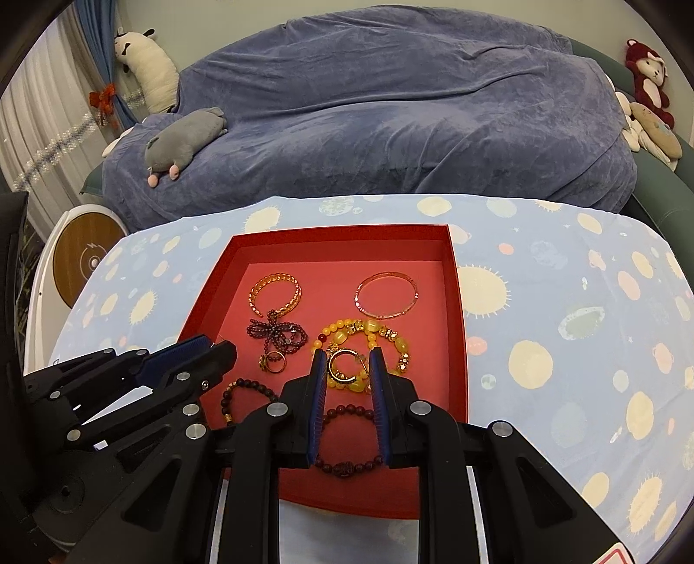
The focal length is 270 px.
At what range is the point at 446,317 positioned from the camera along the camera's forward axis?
233 mm

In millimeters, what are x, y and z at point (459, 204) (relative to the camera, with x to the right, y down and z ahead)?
(152, -119, 333)

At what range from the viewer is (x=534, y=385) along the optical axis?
0.18 metres

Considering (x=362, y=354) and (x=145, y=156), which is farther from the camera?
(x=145, y=156)

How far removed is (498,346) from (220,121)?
1340 mm

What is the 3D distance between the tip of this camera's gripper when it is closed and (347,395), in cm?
9.1

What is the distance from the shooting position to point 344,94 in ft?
2.88

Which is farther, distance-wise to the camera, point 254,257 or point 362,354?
point 254,257

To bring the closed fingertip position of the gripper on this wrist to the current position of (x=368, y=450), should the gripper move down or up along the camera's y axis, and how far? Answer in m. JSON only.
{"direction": "down", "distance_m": 0.082}

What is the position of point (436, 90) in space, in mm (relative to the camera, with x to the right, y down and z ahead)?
(344, -790, 792)

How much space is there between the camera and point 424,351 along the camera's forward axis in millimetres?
218

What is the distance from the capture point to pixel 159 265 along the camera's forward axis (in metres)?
0.38

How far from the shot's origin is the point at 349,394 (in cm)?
20.7

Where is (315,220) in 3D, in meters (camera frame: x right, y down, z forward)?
(-0.046, -0.099, 0.362)

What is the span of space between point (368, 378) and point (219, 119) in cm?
129.3

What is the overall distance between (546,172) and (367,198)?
2.178ft

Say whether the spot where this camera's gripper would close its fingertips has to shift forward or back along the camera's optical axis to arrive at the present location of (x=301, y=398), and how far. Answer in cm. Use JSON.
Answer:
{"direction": "back", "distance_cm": 4.0}

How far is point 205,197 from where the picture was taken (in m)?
0.82

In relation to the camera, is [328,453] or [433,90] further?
[433,90]

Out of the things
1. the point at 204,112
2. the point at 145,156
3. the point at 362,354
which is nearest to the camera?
the point at 362,354

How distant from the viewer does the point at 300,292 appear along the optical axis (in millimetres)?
279

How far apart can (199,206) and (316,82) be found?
69.5cm

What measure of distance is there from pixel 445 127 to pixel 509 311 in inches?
26.02

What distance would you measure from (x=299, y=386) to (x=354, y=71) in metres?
1.18

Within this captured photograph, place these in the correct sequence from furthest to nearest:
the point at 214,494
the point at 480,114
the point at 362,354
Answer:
the point at 480,114, the point at 362,354, the point at 214,494

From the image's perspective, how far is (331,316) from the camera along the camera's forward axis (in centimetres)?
25.8

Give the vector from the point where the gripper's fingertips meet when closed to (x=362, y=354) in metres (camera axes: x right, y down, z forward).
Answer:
(0.011, 0.017, 0.098)
